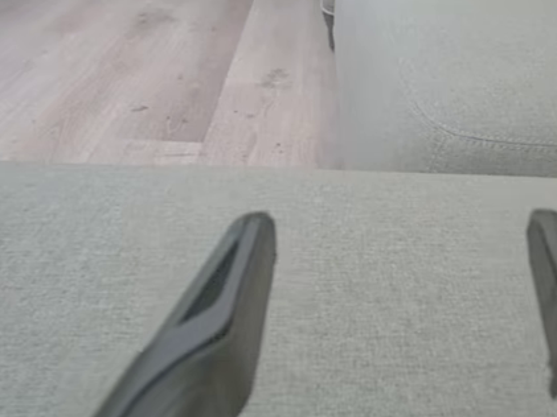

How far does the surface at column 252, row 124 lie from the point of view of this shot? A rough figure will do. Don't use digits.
one hundred thirty-five centimetres
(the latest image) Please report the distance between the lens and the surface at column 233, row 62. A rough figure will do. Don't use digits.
one hundred sixty-seven centimetres
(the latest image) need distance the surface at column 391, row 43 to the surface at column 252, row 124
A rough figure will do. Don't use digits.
sixty centimetres
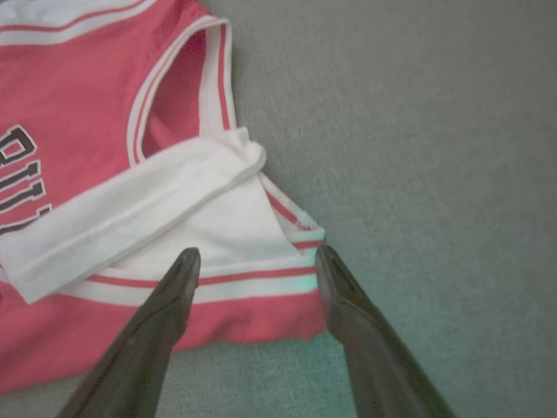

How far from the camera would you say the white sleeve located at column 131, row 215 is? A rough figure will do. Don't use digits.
thirteen centimetres
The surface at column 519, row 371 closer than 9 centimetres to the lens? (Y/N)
N
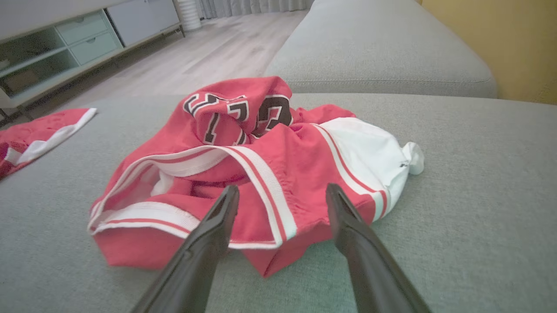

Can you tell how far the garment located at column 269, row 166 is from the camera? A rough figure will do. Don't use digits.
sixteen centimetres
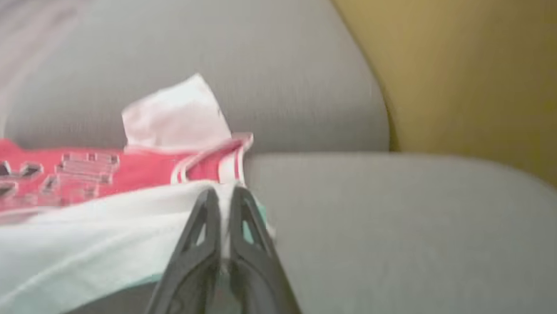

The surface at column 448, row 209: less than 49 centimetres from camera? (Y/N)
Y
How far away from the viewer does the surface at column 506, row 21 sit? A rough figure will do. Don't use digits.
thirty-eight centimetres
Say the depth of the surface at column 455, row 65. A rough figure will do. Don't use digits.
forty-three centimetres
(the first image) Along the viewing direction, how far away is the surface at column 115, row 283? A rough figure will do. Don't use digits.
thirty-one centimetres
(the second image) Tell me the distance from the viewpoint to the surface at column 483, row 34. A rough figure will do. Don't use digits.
eighteen centimetres
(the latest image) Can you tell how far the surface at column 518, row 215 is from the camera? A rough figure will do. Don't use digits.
thirty-two centimetres
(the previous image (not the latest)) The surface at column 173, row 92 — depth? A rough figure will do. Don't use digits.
one hundred forty-three centimetres
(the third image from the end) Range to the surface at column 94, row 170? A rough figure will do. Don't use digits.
sixteen centimetres
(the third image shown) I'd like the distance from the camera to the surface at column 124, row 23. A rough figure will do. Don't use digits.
one hundred eighty-seven centimetres
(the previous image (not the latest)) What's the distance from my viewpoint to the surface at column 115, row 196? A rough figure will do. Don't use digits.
seventeen centimetres
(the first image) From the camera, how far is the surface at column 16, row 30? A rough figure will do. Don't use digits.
one hundred eighty-one centimetres
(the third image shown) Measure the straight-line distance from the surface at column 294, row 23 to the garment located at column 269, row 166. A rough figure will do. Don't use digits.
two hundred eighty-seven centimetres
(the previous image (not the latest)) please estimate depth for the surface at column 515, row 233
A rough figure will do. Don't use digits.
sixteen centimetres
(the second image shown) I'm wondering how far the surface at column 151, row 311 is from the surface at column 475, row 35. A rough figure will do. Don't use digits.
twenty-two centimetres
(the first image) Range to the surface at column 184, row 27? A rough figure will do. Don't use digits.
one hundred ninety-one centimetres
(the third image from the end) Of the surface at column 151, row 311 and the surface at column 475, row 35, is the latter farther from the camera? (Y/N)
Y
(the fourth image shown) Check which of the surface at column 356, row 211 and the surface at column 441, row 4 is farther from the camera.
the surface at column 441, row 4
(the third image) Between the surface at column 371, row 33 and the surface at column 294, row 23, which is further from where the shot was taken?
the surface at column 294, row 23
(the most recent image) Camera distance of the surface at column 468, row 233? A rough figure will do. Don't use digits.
twenty-nine centimetres
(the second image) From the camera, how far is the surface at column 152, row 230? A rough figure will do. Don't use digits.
thirteen centimetres
